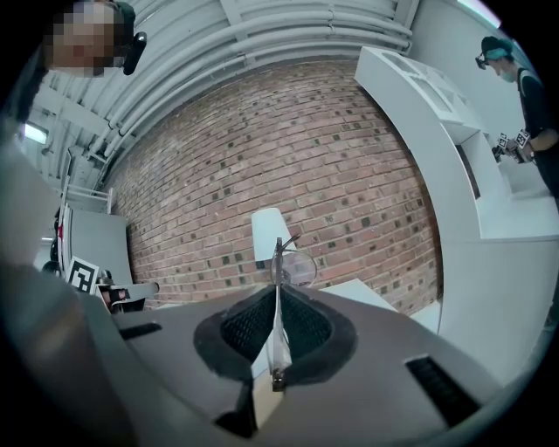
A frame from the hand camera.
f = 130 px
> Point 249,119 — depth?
approximately 69.0 centimeters
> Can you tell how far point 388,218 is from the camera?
approximately 52.5 centimeters
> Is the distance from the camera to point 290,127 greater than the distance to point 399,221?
yes
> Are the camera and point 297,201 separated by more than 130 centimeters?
no
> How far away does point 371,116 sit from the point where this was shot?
approximately 57.5 centimeters
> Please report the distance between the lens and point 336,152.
approximately 59.2 centimeters
